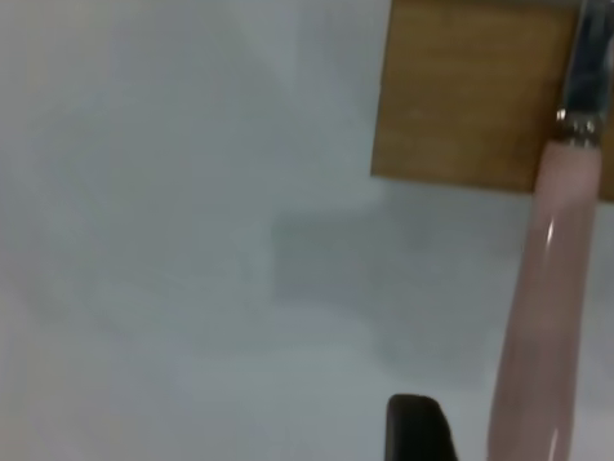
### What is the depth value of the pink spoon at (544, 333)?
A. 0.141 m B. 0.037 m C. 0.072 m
A

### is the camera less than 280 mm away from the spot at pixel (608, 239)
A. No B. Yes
B

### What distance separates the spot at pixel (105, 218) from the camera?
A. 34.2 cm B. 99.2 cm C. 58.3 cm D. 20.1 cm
D

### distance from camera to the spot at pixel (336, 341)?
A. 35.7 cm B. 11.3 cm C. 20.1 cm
C

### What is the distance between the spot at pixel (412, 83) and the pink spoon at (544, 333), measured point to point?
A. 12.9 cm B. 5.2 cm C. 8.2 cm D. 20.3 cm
B

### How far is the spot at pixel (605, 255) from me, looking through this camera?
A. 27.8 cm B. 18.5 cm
B

